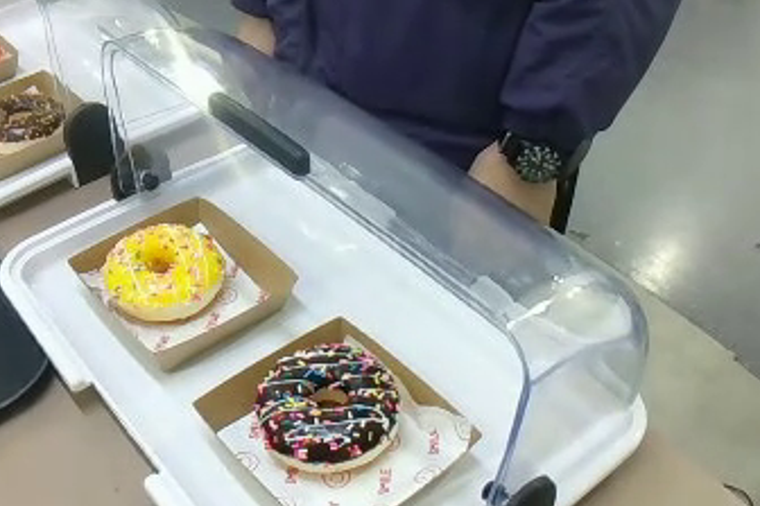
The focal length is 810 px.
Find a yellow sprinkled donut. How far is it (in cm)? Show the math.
Position in the image: (161, 269)
Edges: (102, 273), (222, 273)
Size in pixels = 222 - 102 = 120 px
Physical size ≈ 9.5 cm
Distance from the camera = focal length * physical size / size in pixels = 810 * 9.5 / 120 = 64.1 cm
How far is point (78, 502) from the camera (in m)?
0.524
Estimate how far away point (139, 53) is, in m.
0.537
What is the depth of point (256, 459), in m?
0.526
